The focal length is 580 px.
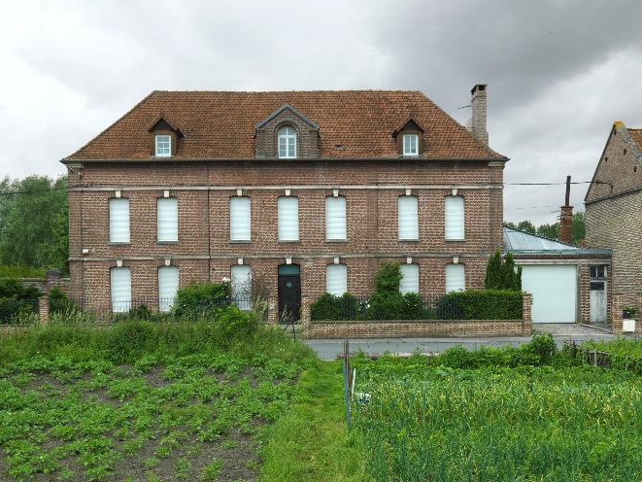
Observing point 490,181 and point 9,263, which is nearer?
point 490,181

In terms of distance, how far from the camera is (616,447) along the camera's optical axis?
23.6 feet

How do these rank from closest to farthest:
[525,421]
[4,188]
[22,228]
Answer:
[525,421]
[22,228]
[4,188]

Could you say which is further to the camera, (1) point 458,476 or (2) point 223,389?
(2) point 223,389

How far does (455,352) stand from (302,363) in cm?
373

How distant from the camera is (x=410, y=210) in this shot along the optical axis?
25.9m

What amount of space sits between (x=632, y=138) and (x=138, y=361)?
81.7 ft

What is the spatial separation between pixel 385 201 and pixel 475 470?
63.2 ft

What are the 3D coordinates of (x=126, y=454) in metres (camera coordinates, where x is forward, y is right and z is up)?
(8.32, -2.77, -3.04)

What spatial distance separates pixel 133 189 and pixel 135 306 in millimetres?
5113

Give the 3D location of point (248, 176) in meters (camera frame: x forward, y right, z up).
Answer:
(25.55, -3.23, 2.87)

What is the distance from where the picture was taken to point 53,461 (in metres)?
7.95

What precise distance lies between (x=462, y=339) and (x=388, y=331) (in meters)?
2.75

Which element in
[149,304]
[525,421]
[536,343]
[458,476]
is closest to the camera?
[458,476]

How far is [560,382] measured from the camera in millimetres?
11296

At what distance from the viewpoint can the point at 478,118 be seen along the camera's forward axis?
89.2ft

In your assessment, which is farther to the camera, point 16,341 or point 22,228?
point 22,228

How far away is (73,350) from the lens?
14611 millimetres

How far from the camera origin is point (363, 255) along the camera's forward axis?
2566 cm

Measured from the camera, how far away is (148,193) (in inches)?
1001

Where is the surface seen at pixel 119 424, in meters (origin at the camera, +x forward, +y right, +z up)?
(9.61, -3.32, -3.02)

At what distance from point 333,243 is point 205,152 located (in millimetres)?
7006

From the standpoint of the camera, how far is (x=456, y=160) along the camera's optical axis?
25.6 metres
